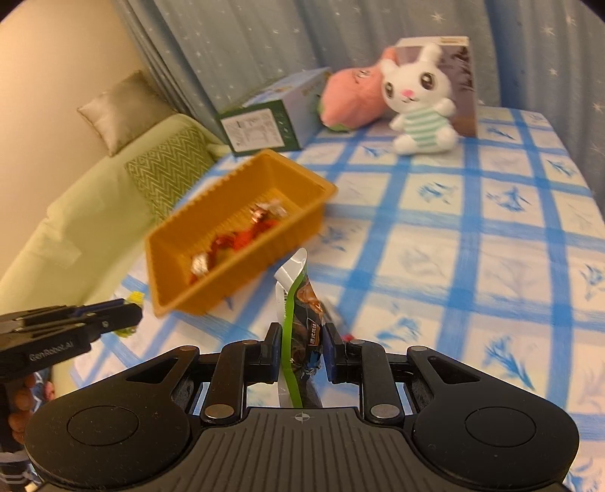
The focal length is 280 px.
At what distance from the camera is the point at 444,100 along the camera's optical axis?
348 millimetres

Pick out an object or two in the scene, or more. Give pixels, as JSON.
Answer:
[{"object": "green-edged clear snack pouch", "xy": [298, 322]}]

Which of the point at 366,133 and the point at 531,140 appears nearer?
the point at 531,140

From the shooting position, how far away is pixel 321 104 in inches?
22.10

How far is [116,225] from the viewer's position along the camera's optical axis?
1186mm

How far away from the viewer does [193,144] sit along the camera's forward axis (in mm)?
1223

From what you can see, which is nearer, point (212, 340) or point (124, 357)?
point (212, 340)

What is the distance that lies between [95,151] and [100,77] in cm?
49.5

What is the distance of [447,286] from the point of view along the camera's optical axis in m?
0.274

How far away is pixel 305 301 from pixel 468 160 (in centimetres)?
41.2

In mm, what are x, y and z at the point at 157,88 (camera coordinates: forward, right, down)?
(1265, -846, -1009)

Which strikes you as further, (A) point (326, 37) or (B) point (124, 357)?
(A) point (326, 37)

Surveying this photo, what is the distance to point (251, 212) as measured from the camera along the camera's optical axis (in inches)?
18.19

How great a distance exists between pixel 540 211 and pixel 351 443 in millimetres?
396

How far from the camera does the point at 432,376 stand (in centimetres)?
6.9

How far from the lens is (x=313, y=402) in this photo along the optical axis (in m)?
0.116

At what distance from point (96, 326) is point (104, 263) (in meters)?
1.349

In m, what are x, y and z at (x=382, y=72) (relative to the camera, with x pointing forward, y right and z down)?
(0.417, 0.147, -0.346)
